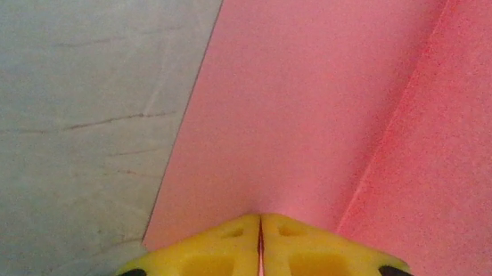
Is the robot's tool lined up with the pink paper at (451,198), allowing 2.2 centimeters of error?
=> No.
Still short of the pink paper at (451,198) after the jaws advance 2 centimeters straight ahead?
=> No.
